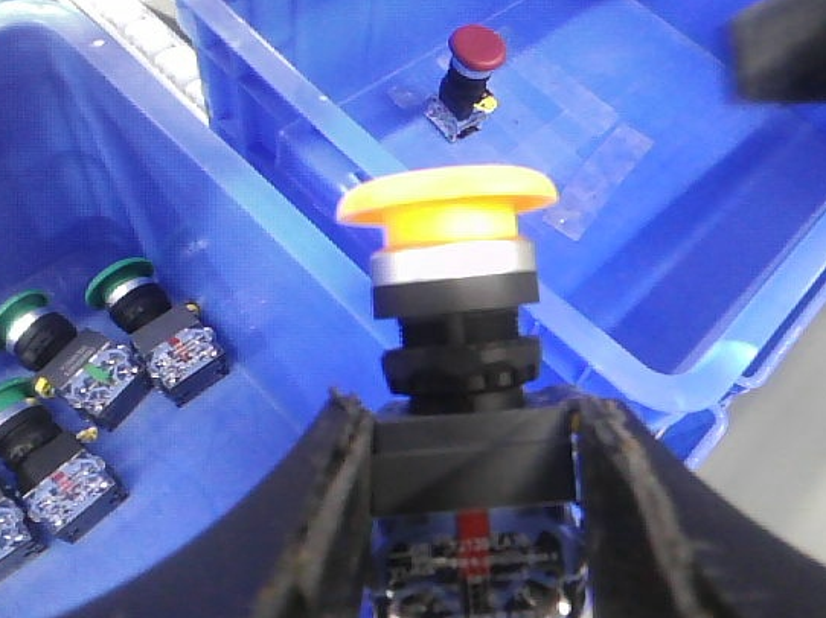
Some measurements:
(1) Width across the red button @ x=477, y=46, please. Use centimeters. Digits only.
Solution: 3.7
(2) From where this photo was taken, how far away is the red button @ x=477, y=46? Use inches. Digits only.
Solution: 19.3
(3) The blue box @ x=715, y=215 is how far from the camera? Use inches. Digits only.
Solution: 21.9
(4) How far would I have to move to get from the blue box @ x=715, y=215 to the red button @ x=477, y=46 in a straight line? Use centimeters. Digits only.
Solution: 21.6
